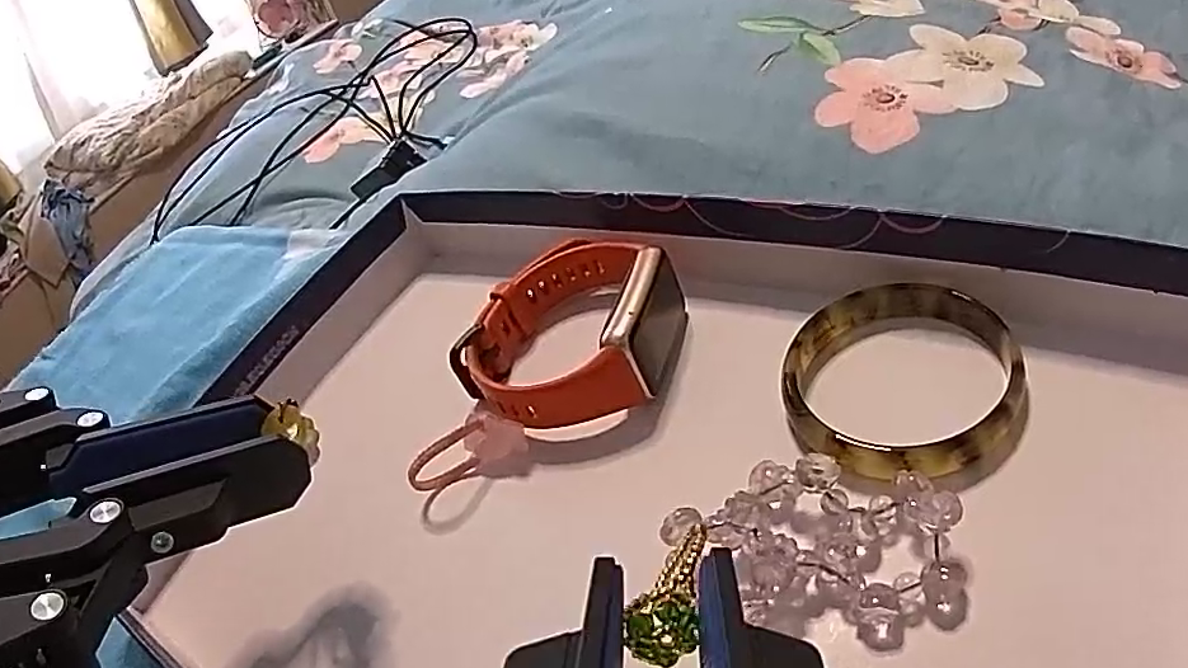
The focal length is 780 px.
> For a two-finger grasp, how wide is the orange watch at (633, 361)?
It's about 70 millimeters across.
